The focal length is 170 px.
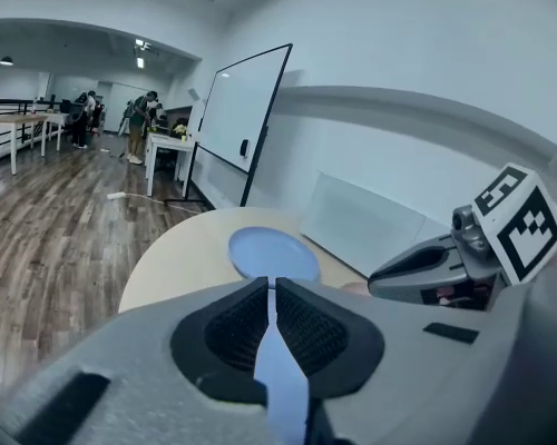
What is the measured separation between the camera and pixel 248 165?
3.308 feet

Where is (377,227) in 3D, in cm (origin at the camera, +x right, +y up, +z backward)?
(28.9, -2.1, -45.9)

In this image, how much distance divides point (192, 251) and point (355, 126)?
1012 millimetres

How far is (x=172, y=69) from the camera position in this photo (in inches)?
119.52

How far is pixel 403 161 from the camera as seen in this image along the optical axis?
2.261ft

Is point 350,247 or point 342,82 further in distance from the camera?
point 342,82

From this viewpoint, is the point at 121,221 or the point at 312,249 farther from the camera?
the point at 121,221

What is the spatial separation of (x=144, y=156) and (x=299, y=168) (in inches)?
152.01

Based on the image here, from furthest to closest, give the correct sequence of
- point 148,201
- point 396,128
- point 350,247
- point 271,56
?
point 148,201, point 271,56, point 396,128, point 350,247

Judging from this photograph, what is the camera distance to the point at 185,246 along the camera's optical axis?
1.281ft

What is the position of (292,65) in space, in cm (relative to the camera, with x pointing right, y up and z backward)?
(11.2, 111.3, -88.3)

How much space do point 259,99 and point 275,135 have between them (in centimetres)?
37.4

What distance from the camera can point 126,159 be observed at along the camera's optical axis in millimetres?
2628

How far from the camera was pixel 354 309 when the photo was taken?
72 mm

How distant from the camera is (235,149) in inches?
43.78

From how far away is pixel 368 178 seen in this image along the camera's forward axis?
0.828 meters

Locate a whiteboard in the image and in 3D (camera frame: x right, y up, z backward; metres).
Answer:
(246,109), at (-0.222, 0.790, -1.001)

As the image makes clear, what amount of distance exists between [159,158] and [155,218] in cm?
172.8
